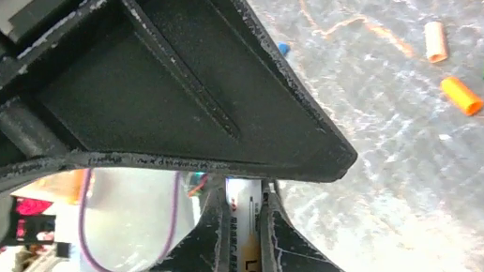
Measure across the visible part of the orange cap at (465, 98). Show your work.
Real size ≈ 3.2 cm
Edges: (445, 78), (478, 111)
Size in pixels = sqrt((478 - 445)^2 + (111 - 78)^2) = 47 px
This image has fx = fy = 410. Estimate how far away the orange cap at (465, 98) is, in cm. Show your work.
Distance from the camera = focal length * real size / size in pixels = 410 * 3.2 / 47 = 27.9 cm
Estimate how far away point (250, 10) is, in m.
0.111
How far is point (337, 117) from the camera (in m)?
0.357
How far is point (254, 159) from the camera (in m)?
0.118
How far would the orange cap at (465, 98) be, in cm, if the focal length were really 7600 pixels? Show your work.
Distance from the camera = focal length * real size / size in pixels = 7600 * 3.2 / 47 = 517.4 cm
